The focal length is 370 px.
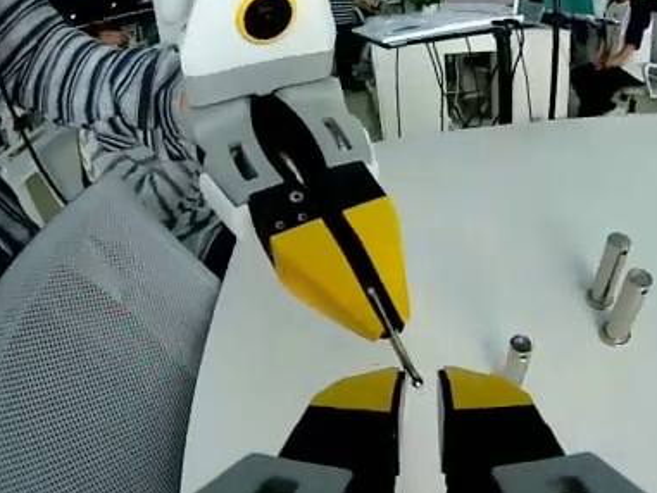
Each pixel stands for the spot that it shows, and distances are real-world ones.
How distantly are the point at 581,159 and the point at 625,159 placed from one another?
0.073 m

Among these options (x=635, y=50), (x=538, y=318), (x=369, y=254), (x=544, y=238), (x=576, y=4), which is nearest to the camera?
(x=369, y=254)

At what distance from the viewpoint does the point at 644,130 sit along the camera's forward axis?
43.2cm

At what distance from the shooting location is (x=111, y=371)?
238 mm

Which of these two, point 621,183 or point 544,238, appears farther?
point 621,183

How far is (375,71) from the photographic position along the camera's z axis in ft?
6.239

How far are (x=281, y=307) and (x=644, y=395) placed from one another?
0.296 meters

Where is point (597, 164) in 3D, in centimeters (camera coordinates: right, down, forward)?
(35.6, -10.4, 38.2)

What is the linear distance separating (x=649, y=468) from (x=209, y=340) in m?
0.345

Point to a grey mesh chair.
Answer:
(69, 374)

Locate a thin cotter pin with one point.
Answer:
(394, 342)

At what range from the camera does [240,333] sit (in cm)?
30.5

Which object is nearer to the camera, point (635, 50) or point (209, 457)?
point (209, 457)

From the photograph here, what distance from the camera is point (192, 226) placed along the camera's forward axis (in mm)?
896

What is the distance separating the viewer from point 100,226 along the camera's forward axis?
0.933 ft

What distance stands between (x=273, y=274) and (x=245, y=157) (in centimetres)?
22.1

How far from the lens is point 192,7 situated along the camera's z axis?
124 millimetres

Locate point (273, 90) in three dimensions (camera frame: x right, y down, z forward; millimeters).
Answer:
(-30, -75, 167)

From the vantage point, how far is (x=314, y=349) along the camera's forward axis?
0.909ft
